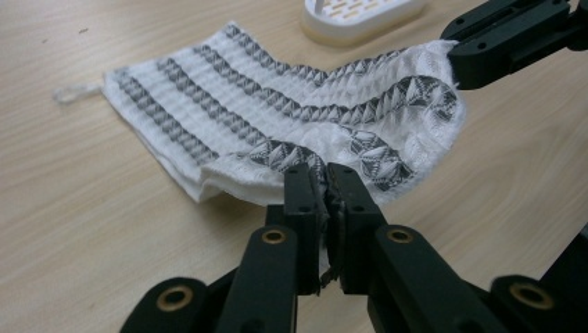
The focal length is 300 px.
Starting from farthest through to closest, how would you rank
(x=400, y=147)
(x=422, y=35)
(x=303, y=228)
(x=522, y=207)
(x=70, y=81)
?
1. (x=422, y=35)
2. (x=70, y=81)
3. (x=522, y=207)
4. (x=400, y=147)
5. (x=303, y=228)

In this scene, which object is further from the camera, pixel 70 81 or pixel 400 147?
pixel 70 81

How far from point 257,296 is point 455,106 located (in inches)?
3.45

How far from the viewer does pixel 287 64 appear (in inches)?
10.96

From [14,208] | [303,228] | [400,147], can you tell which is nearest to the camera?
[303,228]

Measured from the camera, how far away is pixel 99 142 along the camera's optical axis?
220mm

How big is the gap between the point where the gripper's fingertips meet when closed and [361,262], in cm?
4.2

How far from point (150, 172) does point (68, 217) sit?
5.5cm

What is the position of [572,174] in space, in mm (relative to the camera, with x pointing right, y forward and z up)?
(224, 241, -6)

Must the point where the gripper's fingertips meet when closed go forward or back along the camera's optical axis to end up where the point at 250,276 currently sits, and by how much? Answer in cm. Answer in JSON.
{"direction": "back", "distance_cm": 5.6}

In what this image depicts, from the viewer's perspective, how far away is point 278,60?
28.0cm

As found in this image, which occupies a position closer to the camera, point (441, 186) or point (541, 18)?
point (541, 18)

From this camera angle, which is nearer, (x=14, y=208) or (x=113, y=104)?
(x=14, y=208)

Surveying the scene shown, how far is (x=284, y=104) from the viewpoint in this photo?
0.251 metres

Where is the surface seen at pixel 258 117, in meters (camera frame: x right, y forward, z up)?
(-0.029, 0.243, 0.040)

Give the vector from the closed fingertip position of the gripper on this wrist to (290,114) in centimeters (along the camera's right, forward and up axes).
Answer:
(-1.3, 13.1, 5.0)

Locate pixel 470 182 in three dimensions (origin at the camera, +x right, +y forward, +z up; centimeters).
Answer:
(13.5, 22.9, -1.2)

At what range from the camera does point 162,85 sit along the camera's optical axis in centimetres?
25.3

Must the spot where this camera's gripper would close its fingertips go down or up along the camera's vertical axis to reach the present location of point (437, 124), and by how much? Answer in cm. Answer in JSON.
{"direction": "up", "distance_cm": 2.1}

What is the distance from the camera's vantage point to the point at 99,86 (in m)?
0.247

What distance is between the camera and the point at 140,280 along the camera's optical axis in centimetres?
17.4

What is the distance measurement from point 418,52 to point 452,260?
0.145m

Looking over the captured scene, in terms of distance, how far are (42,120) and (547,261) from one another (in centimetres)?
37.5

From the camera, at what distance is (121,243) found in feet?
0.603

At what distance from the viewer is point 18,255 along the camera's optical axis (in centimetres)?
17.5

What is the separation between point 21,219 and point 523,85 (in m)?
0.422

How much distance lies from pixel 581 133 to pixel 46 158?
1.417 ft
